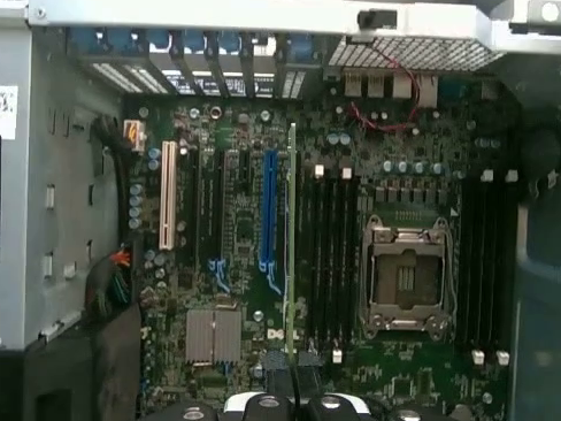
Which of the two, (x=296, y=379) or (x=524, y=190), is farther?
(x=524, y=190)

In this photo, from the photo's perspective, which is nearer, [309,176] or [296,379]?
[296,379]

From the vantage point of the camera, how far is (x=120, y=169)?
0.357 metres

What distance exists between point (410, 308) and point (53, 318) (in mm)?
268

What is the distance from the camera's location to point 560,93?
288 mm

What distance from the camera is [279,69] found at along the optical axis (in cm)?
27.4

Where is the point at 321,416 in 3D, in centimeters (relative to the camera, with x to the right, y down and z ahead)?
(0.8, 4.3, 9.6)

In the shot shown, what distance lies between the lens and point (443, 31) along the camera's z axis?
223 mm

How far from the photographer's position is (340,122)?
0.373 metres

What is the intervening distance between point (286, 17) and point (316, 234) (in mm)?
194

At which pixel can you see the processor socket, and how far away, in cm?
(406, 280), 37.8 cm

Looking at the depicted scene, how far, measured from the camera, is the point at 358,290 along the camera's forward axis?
0.377m

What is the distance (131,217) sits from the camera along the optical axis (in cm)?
36.6

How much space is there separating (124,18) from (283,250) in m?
0.218

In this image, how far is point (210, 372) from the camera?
14.87 inches

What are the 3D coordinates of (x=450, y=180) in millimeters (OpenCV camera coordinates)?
(140, -25, 378)

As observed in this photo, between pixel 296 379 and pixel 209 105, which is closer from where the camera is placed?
pixel 296 379

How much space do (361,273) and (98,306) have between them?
20.4 cm

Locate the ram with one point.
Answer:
(291, 227)
